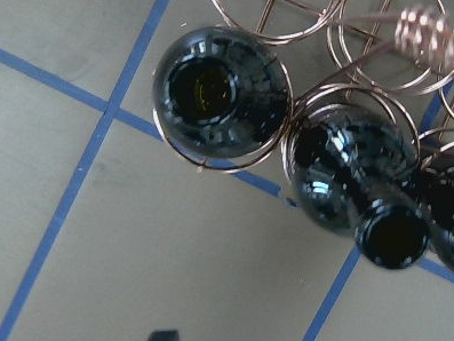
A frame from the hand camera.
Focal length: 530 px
> What distance lies between the bottle seen at <221, 92> and the tips of the gripper? Roughly is fine. Reply in plain English.
The gap from the gripper tips to the bottle seen at <221, 92> is around 0.14 m.
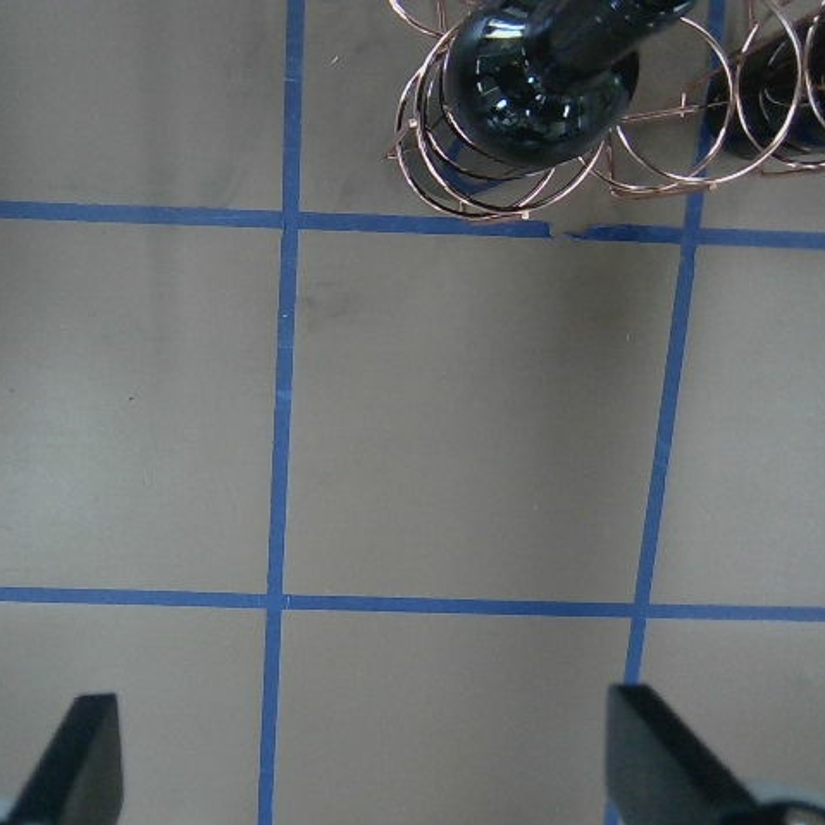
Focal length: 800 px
> What distance lies between the bottle seen at <541, 73> and the tips of the gripper? Roughly is fine. Reply in plain English.
The gap from the gripper tips to the bottle seen at <541, 73> is around 0.23 m.
